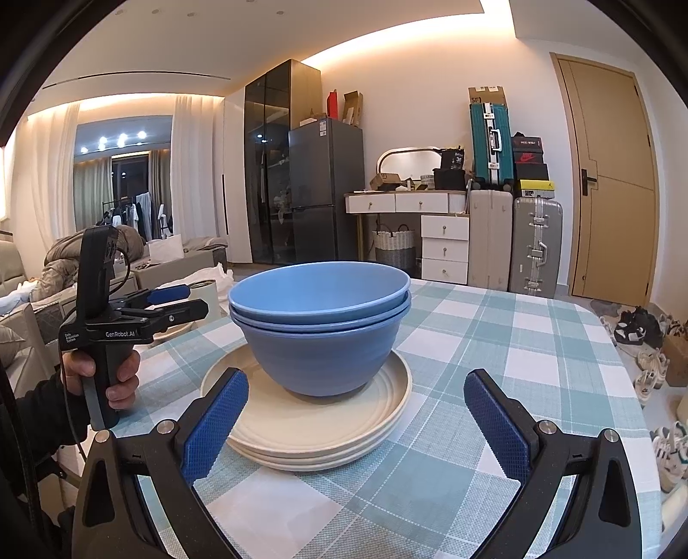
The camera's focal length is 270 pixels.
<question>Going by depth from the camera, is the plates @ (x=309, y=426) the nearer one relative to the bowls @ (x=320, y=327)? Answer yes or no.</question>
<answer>no</answer>
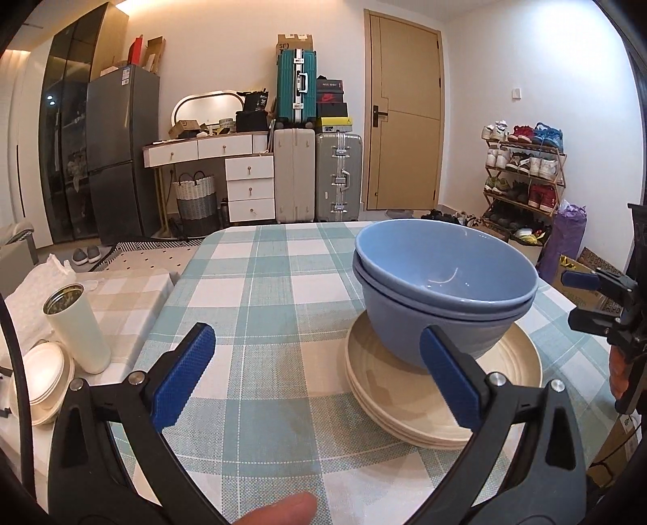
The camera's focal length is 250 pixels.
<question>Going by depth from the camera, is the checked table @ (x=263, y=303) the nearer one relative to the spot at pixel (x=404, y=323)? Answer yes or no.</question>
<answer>no</answer>
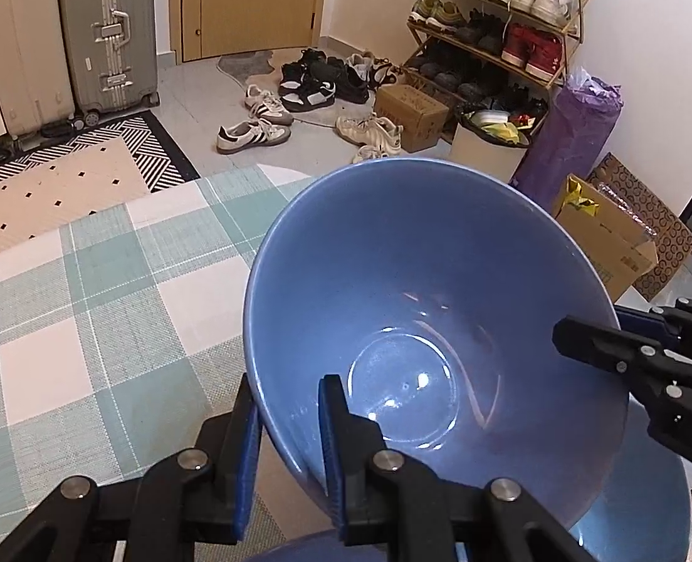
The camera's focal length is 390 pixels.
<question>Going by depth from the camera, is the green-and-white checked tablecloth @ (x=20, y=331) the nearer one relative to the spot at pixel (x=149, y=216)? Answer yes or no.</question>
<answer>yes</answer>
